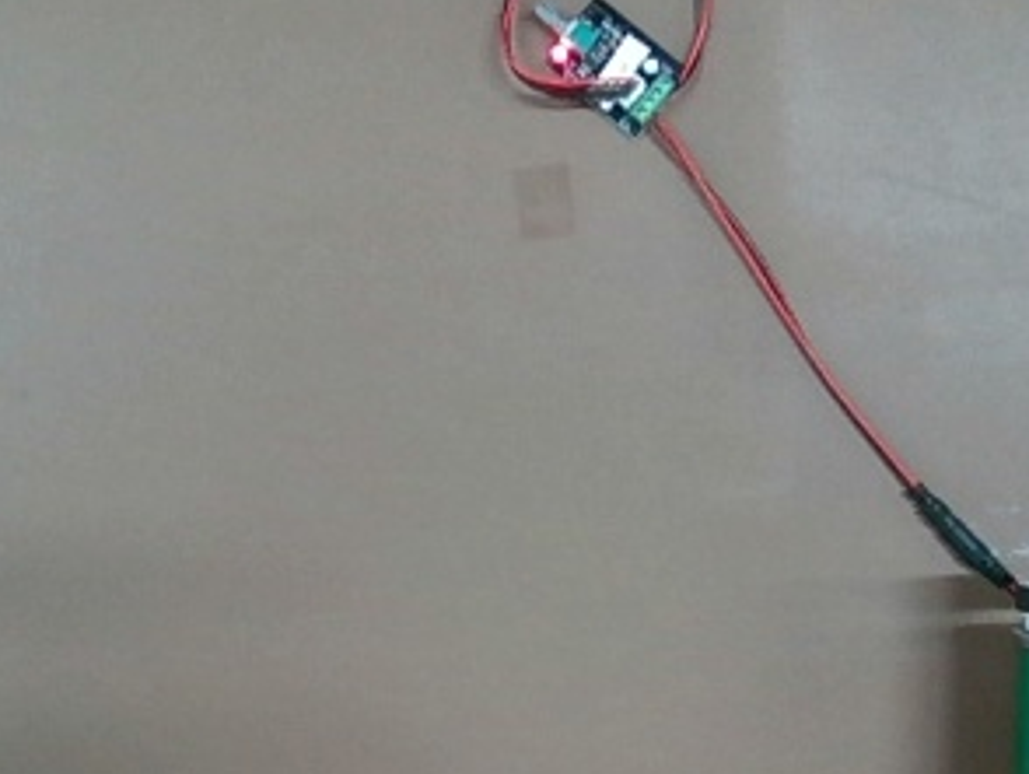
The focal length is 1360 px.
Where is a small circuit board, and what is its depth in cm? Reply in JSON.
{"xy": [596, 43], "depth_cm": 55.5}
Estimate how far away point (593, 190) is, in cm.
57.2
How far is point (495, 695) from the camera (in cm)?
60.0
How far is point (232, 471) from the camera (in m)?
0.584
